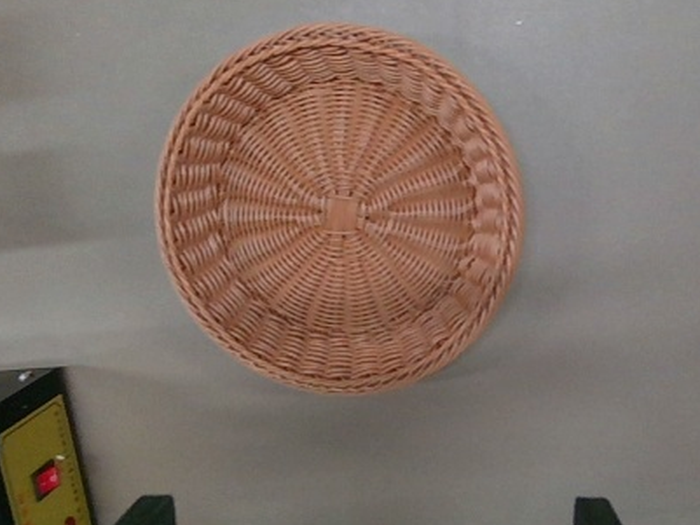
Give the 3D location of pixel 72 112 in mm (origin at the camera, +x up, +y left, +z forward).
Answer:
(127, 235, 615)

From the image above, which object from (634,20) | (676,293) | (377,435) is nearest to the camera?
(634,20)

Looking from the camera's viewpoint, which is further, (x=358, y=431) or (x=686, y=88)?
(x=358, y=431)

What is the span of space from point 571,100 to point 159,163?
1.098 feet

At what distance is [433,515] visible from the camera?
2.086ft

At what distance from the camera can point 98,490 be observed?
0.682 meters

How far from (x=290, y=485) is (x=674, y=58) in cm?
51.3

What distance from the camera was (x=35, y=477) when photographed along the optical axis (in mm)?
599

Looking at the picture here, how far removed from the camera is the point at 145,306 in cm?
63.9

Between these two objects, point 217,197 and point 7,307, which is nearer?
point 217,197

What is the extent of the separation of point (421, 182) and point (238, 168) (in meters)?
0.155

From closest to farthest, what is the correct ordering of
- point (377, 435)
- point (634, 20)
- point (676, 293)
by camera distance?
point (634, 20)
point (676, 293)
point (377, 435)

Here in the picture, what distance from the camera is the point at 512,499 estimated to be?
62.1 cm

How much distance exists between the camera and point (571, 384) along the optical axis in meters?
0.592

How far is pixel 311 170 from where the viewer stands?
1.902ft

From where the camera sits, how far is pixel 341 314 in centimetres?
59.8

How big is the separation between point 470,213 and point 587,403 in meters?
0.207

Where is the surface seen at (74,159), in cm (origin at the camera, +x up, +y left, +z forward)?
(8.9, 23.7, 62.3)

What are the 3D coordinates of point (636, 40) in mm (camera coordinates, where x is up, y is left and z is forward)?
(180, -232, 532)

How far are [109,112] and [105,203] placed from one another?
7.8 cm

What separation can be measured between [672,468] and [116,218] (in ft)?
1.822

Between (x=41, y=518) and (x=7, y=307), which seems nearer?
(x=41, y=518)

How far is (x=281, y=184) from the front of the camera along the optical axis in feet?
1.924
